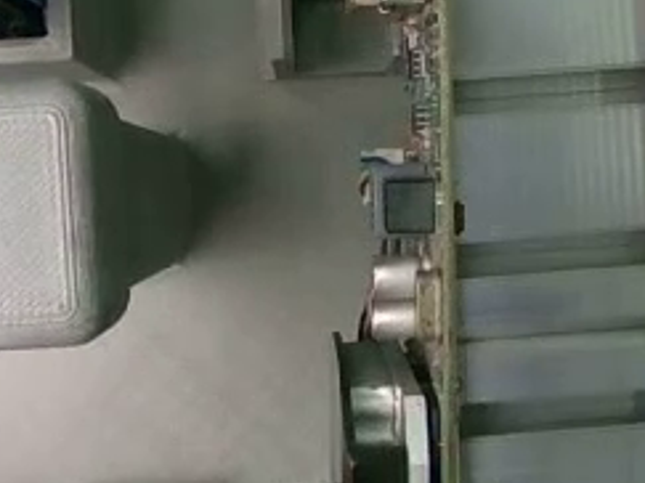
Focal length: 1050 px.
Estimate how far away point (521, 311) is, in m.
0.26
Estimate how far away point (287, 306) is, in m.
0.25
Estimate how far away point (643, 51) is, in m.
0.25
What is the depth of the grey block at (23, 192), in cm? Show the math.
True size: about 2.9 cm
Edge pixels: (17, 79), (33, 350)
Apparent size = sqrt((33 - 17)^2 + (350 - 79)^2) = 271 px
Distance = focal length * true size / apparent size = 1050 * 2.9 / 271 = 11.2 cm
